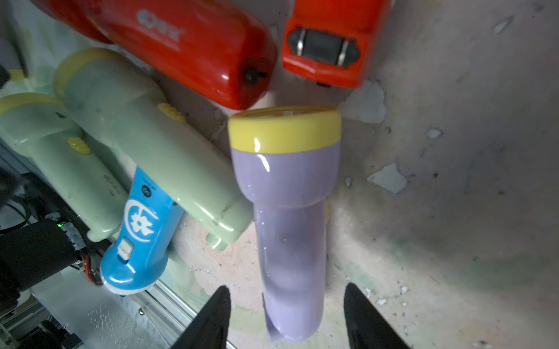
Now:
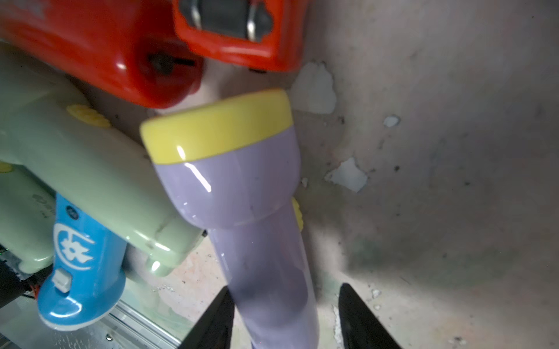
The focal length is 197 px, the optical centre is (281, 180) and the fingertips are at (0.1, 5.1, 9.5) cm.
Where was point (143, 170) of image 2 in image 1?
[212, 161]
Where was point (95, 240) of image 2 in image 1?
[159, 217]
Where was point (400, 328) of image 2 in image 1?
[424, 326]
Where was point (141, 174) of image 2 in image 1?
[210, 164]
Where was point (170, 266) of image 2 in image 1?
[226, 243]
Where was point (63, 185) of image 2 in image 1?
[150, 165]
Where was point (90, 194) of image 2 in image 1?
[171, 174]
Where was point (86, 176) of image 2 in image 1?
[170, 160]
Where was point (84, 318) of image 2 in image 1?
[134, 286]
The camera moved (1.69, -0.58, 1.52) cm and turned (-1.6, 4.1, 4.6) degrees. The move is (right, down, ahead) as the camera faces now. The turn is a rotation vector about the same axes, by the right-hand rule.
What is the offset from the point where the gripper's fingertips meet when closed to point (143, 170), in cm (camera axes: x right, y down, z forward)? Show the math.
Match in image 1: (212, 161)
Lens distortion: small
Corrected for the turn = (212, 161) rotated by (1.6, -4.1, -4.6) degrees = (194, 161)
Shift in x = 194 − 143 = 51 px
Pixels from centre = 194 − 281 = -87 px
Depth = (focal length × move right − pixels from centre × move ahead) / shift = (197 × 1.69 − (-87) × 1.52) / 51 = (332.93 − (-132.24)) / 51 = 465.17 / 51 = 9.1 cm
Right of the camera = (x − centre x) × depth / focal length = (143 − 281) × 9.1 / 197 = -6.4 cm
Down from the camera = (y − centre y) × depth / focal length = (170 − 180) × 9.1 / 197 = -0.5 cm
From the fingertips = (right, down, depth) − fingertips = (-6.4, -0.5, 9.1) − (0.1, 5.1, 9.5) = (-6.5, -5.6, -0.4) cm
Is that point where the fingertips would close? no
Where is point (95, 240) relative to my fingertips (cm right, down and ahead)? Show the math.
Match in image 1: (159, 217)
Lens distortion: small
Corrected for the turn = (159, 217) rotated by (1.6, -4.1, -4.6) degrees = (143, 224)
Shift in x = 143 − 95 = 48 px
Pixels from centre = 143 − 281 = -138 px
Depth = (focal length × move right − pixels from centre × move ahead) / shift = (197 × 1.69 − (-138) × 1.52) / 48 = (332.93 − (-209.76)) / 48 = 542.69 / 48 = 11.3 cm
Right of the camera ≈ -10.7 cm
Down from the camera ≈ 3.2 cm
From the fingertips = (right, down, depth) − fingertips = (-10.7, 3.2, 11.3) − (0.1, 5.1, 9.5) = (-10.8, -1.9, 1.8) cm
Is that point where the fingertips would close? no
